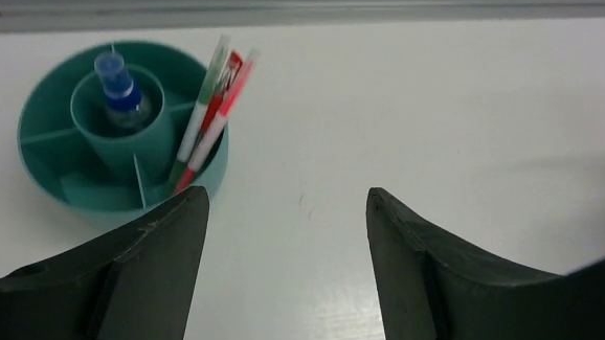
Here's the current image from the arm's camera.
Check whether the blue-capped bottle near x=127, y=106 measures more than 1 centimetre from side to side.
Yes
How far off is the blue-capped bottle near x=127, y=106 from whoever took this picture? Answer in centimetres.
27.4
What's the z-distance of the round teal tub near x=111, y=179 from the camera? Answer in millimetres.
348
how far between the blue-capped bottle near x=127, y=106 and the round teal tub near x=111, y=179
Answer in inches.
4.0
